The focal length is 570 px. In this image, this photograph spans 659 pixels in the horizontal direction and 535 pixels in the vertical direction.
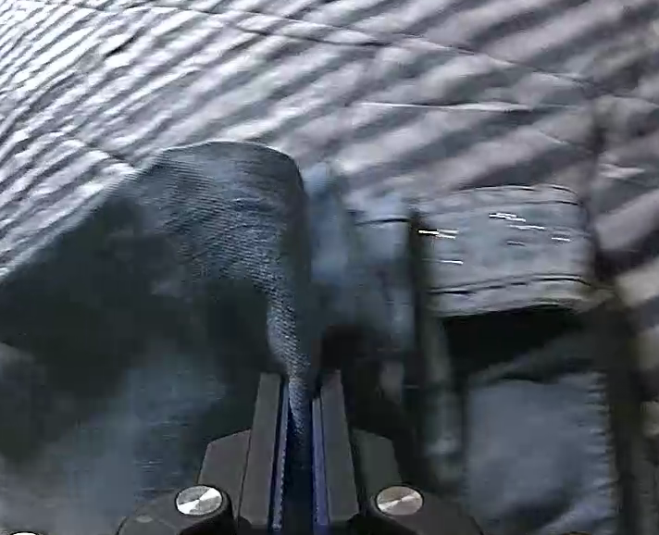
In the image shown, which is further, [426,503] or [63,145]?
[63,145]

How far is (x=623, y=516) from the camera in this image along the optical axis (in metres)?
0.14

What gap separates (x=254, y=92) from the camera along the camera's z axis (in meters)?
0.26

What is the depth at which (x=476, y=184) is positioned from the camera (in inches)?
7.80

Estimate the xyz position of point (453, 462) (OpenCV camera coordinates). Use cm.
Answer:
(3.5, 5.5, 15.0)

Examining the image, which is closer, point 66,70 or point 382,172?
point 382,172

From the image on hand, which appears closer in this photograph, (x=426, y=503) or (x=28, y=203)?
(x=426, y=503)

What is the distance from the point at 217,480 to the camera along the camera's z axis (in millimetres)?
86

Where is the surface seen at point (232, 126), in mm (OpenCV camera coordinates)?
(-45, -66, 259)

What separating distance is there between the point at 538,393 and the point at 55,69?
371 millimetres

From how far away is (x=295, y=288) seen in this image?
0.423 ft

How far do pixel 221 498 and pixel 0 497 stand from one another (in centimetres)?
16.4

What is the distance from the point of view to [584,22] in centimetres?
19.2

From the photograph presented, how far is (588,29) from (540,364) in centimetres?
13.1

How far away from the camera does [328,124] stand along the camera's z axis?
0.23 metres

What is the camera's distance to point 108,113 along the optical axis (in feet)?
1.01

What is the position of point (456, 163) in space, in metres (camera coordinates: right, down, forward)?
(0.047, -0.038, 0.203)

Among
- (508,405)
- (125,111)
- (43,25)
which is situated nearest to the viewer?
(508,405)

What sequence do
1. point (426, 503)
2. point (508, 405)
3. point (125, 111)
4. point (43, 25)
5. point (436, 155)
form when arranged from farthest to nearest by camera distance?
point (43, 25), point (125, 111), point (436, 155), point (508, 405), point (426, 503)

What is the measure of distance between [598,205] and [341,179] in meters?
0.10

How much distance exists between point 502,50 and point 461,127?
0.124ft

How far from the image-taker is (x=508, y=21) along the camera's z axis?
0.679 feet

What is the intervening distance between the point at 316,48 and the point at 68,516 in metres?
0.22
